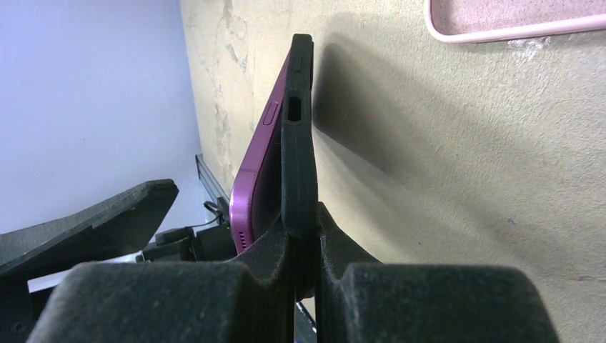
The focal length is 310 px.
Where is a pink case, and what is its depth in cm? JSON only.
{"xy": [462, 21], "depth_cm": 12.2}
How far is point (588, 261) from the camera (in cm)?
10.5
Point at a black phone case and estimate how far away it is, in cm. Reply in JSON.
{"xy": [299, 176], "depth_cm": 10.6}
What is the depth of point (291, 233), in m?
0.10
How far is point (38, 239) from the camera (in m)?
0.13
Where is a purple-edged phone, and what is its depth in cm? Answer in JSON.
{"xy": [255, 200], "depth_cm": 12.7}
